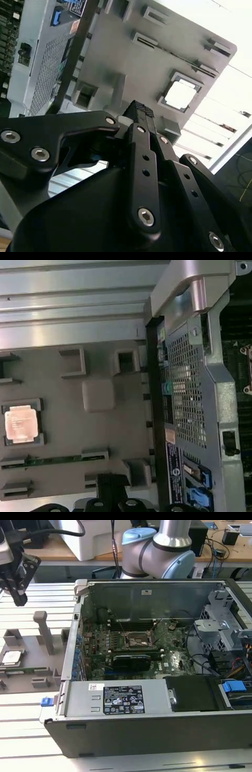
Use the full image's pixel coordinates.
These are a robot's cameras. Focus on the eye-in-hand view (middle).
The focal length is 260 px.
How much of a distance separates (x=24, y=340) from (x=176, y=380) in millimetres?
216

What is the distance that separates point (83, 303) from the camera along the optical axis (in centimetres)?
37.5

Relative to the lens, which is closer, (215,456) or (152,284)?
(215,456)

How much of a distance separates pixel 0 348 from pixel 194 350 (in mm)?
262

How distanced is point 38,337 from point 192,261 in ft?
0.754

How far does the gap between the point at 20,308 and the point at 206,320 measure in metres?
0.259

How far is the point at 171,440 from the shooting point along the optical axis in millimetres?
344

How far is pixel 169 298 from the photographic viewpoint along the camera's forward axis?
0.884 ft

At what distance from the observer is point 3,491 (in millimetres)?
322

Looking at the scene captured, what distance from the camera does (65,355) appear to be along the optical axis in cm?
35.9

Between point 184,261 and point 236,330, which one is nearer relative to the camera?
point 184,261

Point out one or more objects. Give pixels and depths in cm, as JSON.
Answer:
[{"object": "cpu", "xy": [21, 423], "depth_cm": 33.5}]

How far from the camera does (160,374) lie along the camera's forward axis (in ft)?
1.204

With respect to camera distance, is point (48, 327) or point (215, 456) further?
point (48, 327)

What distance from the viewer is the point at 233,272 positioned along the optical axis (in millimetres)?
228

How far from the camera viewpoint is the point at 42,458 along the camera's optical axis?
351 millimetres

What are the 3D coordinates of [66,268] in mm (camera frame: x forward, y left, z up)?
(373, 87, 171)

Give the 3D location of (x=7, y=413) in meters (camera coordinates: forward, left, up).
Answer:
(0.333, 0.157, -0.037)
